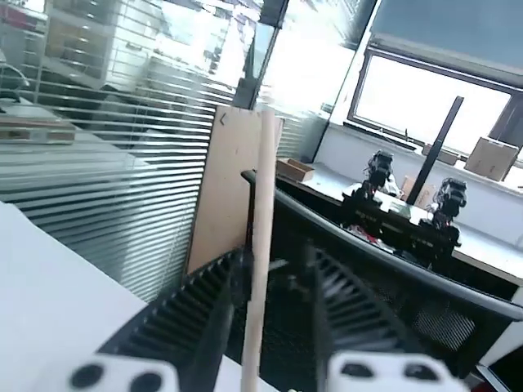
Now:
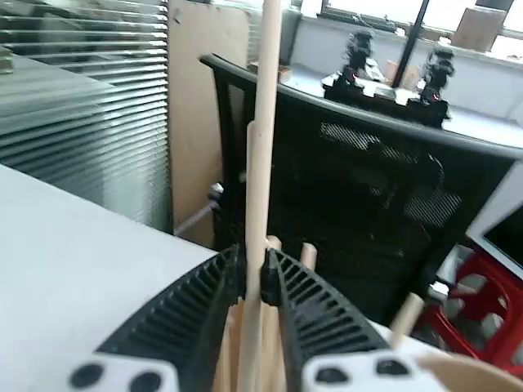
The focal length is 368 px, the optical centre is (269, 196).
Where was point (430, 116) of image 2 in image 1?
[441, 240]
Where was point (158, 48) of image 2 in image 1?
[202, 142]
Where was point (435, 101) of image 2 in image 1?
[447, 226]
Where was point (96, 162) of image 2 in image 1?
[125, 234]
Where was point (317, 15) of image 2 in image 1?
[343, 123]
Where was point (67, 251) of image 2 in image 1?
[98, 334]
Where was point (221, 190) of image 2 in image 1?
hidden
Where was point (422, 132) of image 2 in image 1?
[429, 275]
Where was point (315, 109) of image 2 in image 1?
[335, 235]
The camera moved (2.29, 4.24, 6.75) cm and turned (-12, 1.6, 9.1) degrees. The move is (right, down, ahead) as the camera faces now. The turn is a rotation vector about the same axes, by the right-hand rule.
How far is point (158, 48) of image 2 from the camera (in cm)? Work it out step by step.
Match in image 1: (202, 142)
Lens distortion: small
Without the rotation = (202, 142) rotated by (12, -1.6, -9.1) degrees = (173, 72)
Disparity in y = 72 − 48 = 24 px
Pixels from centre = 72 − 196 = -124 px
Depth = (focal length × move down − pixels from centre × move ahead) / disparity = (368 × 4.24 − (-124) × 6.75) / 24 = (1560.32 − (-837)) / 24 = 2397.32 / 24 = 99.9 cm
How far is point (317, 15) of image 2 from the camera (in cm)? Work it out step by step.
Match in image 1: (343, 123)
Lens distortion: small
Without the rotation = (343, 123) rotated by (12, -1.6, -9.1) degrees = (318, 28)
Disparity in y = 28 − 15 = 13 px
Pixels from centre = 28 − 196 = -168 px
Depth = (focal length × move down − pixels from centre × move ahead) / disparity = (368 × 4.24 − (-168) × 6.75) / 13 = (1560.32 − (-1134)) / 13 = 2694.32 / 13 = 207.3 cm
